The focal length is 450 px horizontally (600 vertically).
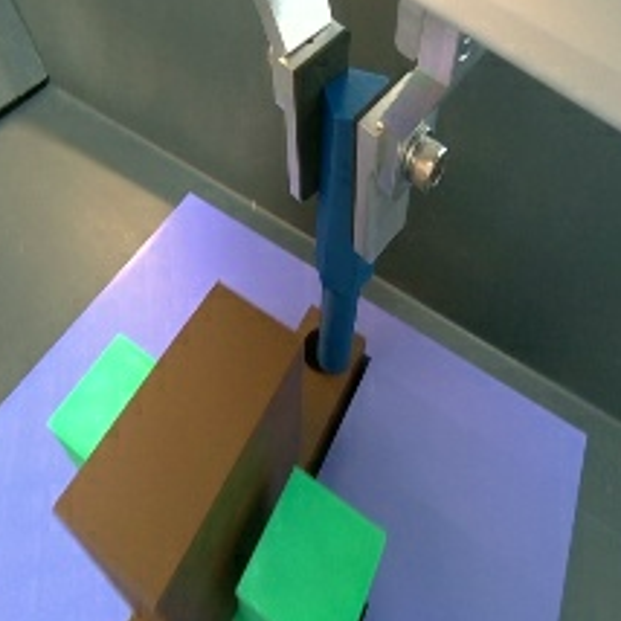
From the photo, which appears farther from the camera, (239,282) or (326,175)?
(239,282)

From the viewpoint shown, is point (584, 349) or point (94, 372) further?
point (584, 349)

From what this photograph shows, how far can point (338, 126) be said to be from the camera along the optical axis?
0.421 ft

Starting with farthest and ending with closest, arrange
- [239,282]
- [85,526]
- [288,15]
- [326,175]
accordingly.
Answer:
1. [239,282]
2. [326,175]
3. [288,15]
4. [85,526]

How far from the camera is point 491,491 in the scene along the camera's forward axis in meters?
0.187

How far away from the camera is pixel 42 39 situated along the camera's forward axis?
0.393 metres

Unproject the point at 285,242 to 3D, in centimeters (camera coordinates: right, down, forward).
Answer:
(-1.8, -3.7, 32.8)

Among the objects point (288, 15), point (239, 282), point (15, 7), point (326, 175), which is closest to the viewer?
point (288, 15)

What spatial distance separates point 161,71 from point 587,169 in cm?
29.1

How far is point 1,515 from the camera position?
0.176 metres

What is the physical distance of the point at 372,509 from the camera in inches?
7.17

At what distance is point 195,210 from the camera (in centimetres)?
26.2

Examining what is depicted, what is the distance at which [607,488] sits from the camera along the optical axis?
0.810 ft

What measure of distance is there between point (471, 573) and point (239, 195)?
0.834 feet

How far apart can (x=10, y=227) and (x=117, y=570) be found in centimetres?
30.0

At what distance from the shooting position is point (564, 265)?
0.251 m

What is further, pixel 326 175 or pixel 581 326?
pixel 581 326

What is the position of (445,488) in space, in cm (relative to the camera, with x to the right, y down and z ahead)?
(5.6, 5.5, 18.7)

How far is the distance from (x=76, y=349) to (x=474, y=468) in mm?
184

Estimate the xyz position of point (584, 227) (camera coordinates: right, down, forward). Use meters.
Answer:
(0.148, -0.034, 0.239)

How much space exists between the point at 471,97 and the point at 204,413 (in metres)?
0.205

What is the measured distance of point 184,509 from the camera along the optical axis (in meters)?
0.099

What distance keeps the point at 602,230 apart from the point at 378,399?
14.2 centimetres
